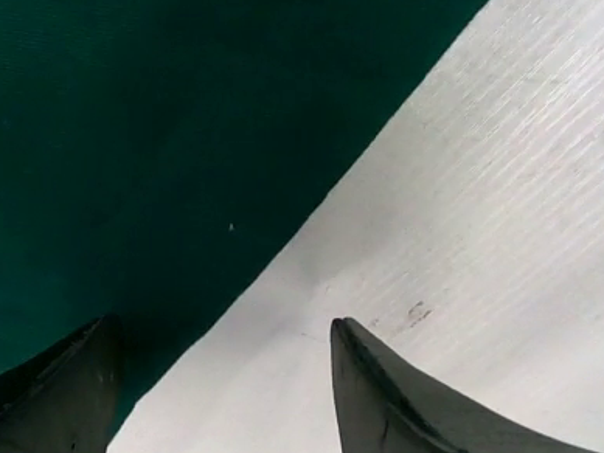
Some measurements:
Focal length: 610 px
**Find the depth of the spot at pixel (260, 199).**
Roughly 14.7 centimetres from the viewpoint.

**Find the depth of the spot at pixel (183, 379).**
Roughly 17.6 centimetres from the viewpoint.

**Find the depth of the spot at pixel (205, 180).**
Roughly 14.2 centimetres from the viewpoint.

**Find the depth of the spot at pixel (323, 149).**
Roughly 14.2 centimetres from the viewpoint.

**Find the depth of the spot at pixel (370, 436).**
Roughly 10.4 centimetres from the viewpoint.

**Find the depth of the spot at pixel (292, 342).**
Roughly 17.3 centimetres from the viewpoint.

